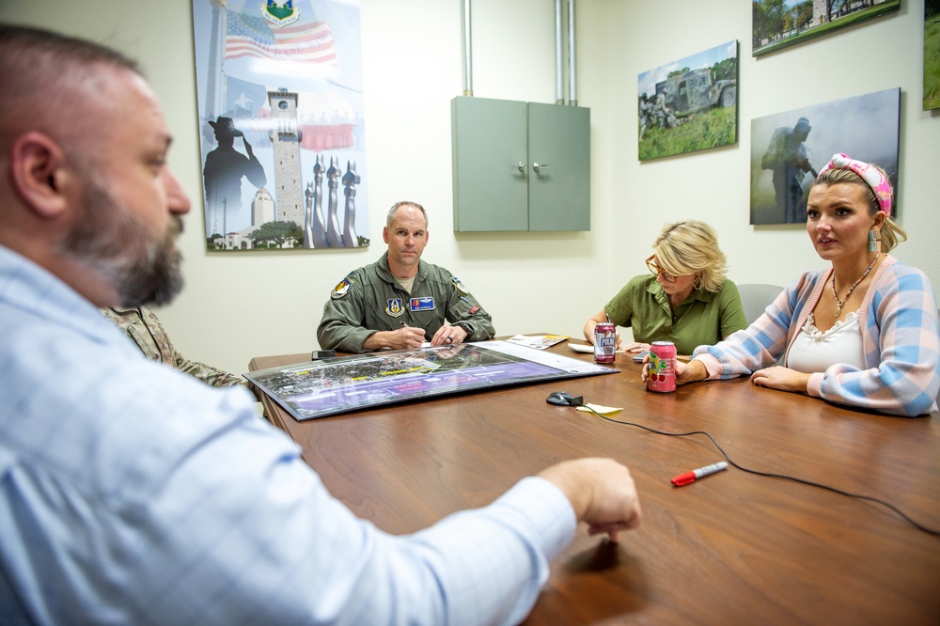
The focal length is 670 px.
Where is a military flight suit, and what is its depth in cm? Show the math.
Pixel: (398, 306)
Opposite edges: (324, 310), (478, 303)
Size in the image = √((478 - 324)² + (310 - 303)²) = 154 px
Real size ≈ 60.9 cm
Distance = focal length · real size / size in the image = 670 · 60.9 / 154 = 265.0 cm
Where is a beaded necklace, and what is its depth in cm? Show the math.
Pixel: (851, 288)
Opposite edges: (836, 316), (880, 253)
Size in the image = √((880 - 836)² + (316 - 253)²) = 77 px
Real size ≈ 19.8 cm
Distance = focal length · real size / size in the image = 670 · 19.8 / 77 = 172.3 cm
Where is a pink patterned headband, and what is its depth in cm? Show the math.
Pixel: (865, 176)
Opposite edges: (832, 155), (890, 196)
Size in the image = √((890 - 832)² + (196 - 155)²) = 71 px
Real size ≈ 17.8 cm
Distance = focal length · real size / size in the image = 670 · 17.8 / 71 = 168.0 cm
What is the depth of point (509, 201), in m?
3.35
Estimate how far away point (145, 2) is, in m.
2.71
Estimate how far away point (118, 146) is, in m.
0.86
